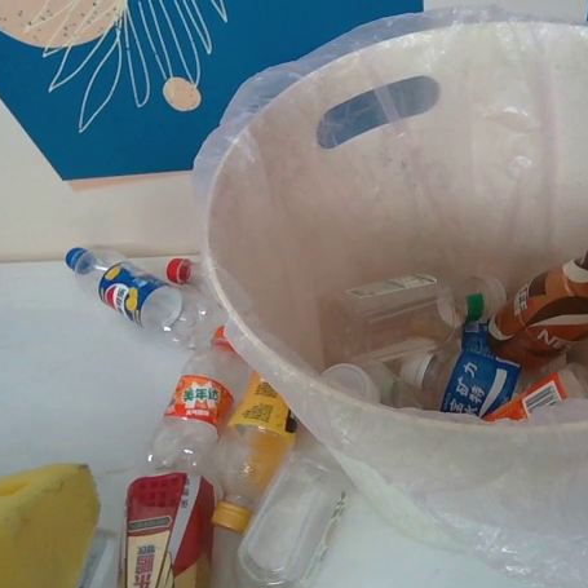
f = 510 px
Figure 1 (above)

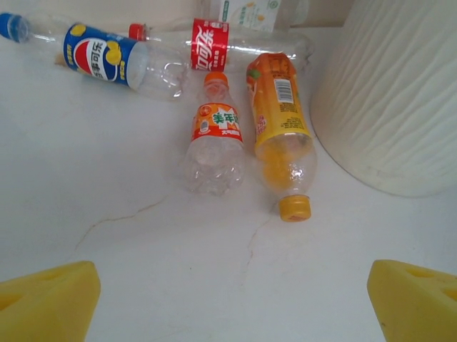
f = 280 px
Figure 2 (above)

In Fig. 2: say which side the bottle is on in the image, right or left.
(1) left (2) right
1
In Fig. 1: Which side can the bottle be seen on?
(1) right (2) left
1
